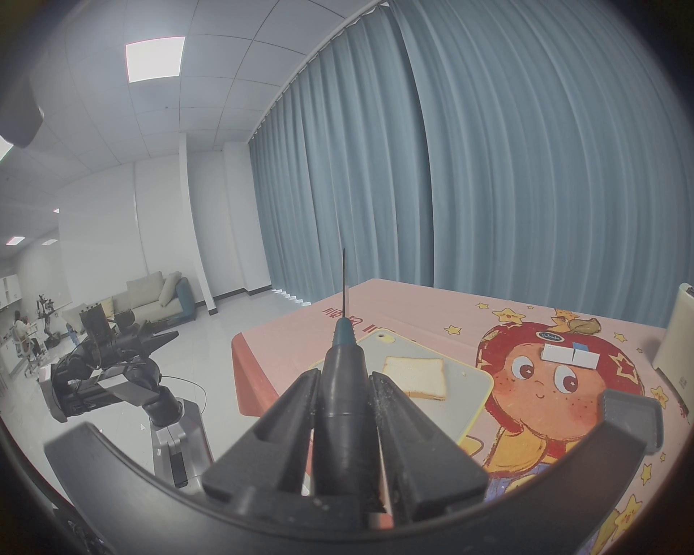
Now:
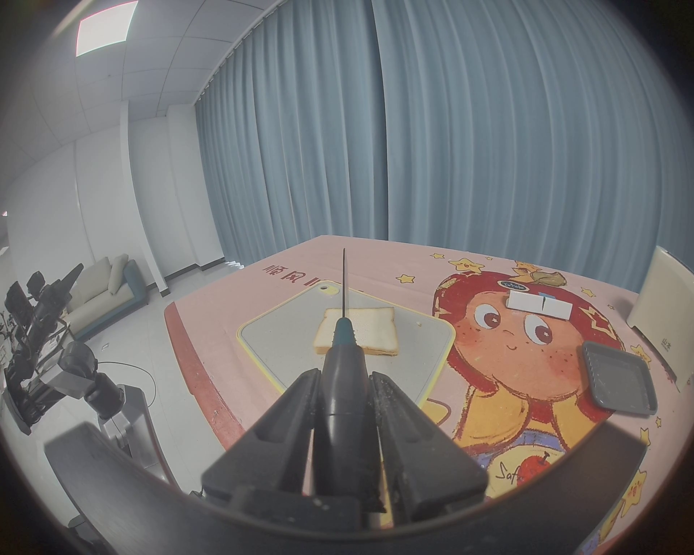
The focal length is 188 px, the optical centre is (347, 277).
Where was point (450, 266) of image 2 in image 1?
[493, 317]
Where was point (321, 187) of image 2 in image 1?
[369, 228]
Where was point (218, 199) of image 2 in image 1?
[270, 232]
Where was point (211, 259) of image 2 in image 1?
[259, 286]
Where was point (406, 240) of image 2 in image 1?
[452, 284]
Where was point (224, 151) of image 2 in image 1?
[277, 188]
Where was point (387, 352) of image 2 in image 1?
[437, 397]
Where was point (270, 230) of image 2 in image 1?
[319, 264]
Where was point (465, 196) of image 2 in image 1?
[508, 238]
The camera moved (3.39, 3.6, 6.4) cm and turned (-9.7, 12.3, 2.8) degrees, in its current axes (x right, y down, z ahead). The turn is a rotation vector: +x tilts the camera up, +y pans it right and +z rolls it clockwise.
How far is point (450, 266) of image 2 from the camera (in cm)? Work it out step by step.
Match in image 1: (493, 317)
Lens distortion: too large to triangulate
Estimated depth ≈ 39.3 cm
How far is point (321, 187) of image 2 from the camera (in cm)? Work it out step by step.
Match in image 1: (369, 228)
Lens distortion: small
Without the rotation = (369, 228) rotated by (9.7, -12.3, -2.8) degrees = (325, 192)
Shift in y = 192 - 187 = 5 px, too small to triangulate
Estimated depth ≈ 128.1 cm
